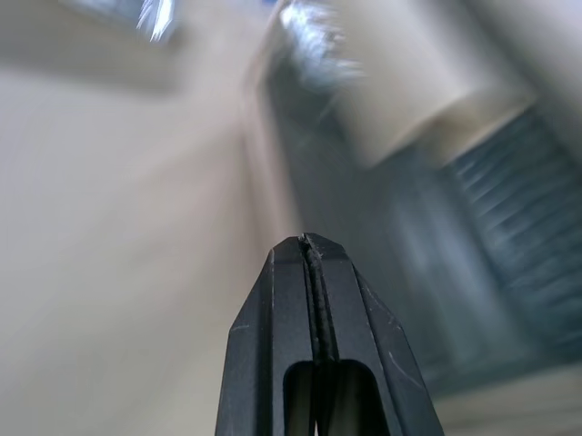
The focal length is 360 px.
The distance between the lens and the spot at pixel (349, 293) is 6.8 cm.
The photo places the spot at pixel (322, 264) at a depth of 7.3 cm.
The spot at pixel (271, 267) has a depth from the camera of 7.4 cm.
Measured from the camera, the spot at pixel (306, 242) is 8.6 cm away.
Looking through the camera, the spot at pixel (372, 353) is about 5.9 cm away.
